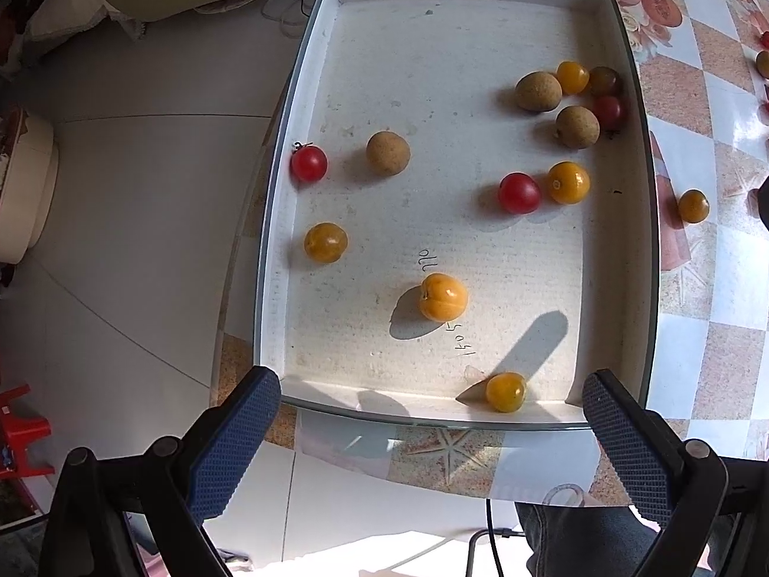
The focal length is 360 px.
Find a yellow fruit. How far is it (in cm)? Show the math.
Position in the image: (443, 297)
Opposite edges: (420, 294), (467, 302)
Span in the image = √((467 − 420)² + (302 − 294)²) = 48 px
Real span ≈ 2.4 cm
Depth = focal length × real span / span in the image = 360 × 2.4 / 48 = 18.0 cm
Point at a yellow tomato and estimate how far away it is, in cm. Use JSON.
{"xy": [568, 180], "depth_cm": 18.1}
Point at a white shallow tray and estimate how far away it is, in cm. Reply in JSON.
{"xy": [420, 52], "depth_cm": 21.7}
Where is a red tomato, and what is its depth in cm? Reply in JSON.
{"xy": [519, 193], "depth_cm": 18.4}
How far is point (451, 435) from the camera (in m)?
0.193
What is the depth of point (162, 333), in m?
0.853
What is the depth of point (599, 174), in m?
0.200
